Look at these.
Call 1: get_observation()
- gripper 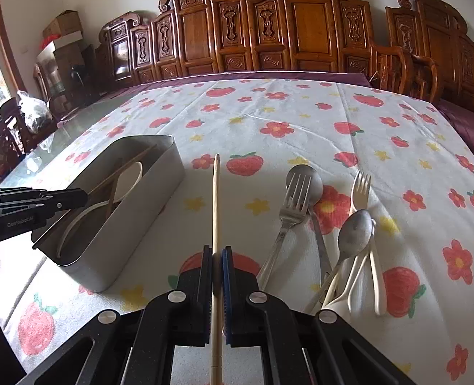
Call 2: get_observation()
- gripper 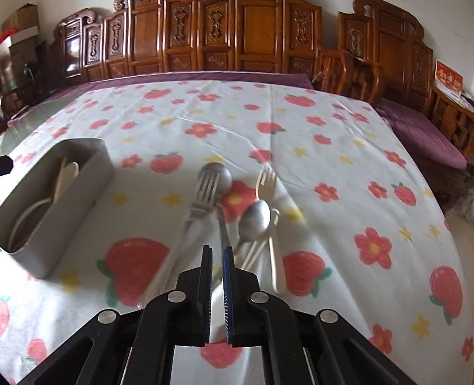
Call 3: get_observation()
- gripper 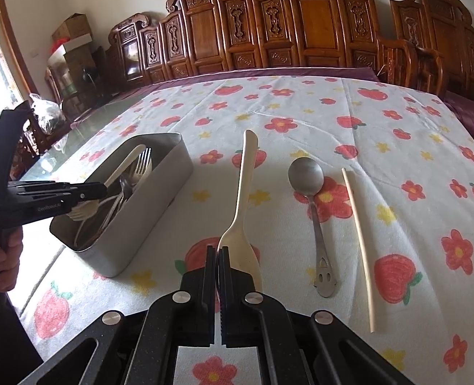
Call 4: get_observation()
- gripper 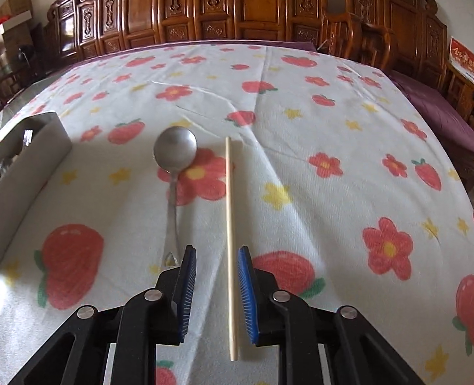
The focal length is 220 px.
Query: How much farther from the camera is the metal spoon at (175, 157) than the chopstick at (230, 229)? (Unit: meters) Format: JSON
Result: {"estimate_m": 0.041}
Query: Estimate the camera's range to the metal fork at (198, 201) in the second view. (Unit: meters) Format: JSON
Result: {"estimate_m": 0.262}
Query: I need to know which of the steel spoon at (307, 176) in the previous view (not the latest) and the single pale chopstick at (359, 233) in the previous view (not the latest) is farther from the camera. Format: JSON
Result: {"estimate": "steel spoon"}
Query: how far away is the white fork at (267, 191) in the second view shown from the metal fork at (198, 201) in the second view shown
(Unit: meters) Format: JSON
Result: {"estimate_m": 0.083}
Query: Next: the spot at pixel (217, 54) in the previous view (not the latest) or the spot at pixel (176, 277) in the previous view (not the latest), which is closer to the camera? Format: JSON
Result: {"estimate": "spot at pixel (176, 277) in the previous view (not the latest)"}
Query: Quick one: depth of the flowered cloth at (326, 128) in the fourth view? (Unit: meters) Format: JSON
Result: {"estimate_m": 0.241}
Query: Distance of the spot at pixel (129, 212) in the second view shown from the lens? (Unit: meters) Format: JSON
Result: {"estimate_m": 0.246}
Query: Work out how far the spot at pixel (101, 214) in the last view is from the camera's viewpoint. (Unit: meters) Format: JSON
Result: {"estimate_m": 0.166}
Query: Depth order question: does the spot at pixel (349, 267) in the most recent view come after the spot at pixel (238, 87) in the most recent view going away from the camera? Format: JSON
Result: {"estimate": false}
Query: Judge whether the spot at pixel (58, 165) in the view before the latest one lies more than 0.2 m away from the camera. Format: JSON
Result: {"estimate": true}
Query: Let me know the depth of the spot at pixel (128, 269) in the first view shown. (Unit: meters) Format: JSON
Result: {"estimate_m": 0.196}
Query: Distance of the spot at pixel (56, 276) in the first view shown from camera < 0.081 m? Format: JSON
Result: {"estimate": false}
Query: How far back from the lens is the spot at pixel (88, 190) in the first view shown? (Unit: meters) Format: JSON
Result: {"estimate_m": 0.262}
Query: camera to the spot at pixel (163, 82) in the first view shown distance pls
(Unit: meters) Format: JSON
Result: {"estimate_m": 1.273}
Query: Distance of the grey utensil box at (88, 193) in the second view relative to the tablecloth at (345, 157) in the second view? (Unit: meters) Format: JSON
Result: {"estimate_m": 0.389}
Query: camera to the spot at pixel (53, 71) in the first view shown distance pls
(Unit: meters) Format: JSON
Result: {"estimate_m": 1.195}
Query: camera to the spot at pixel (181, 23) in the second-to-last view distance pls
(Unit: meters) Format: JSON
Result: {"estimate_m": 1.150}
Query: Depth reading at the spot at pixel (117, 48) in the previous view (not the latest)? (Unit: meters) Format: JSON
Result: {"estimate_m": 1.409}
